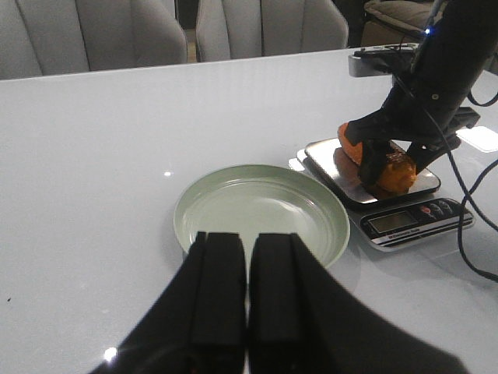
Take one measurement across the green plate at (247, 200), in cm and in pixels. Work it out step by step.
Real span: about 19.4 cm
Edge pixels: (175, 211), (347, 218)
Span in the image = sqrt((347 - 175)^2 + (218 - 211)^2) = 172 px
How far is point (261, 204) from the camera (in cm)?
47.9
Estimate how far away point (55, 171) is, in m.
0.536
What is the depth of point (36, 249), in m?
0.418
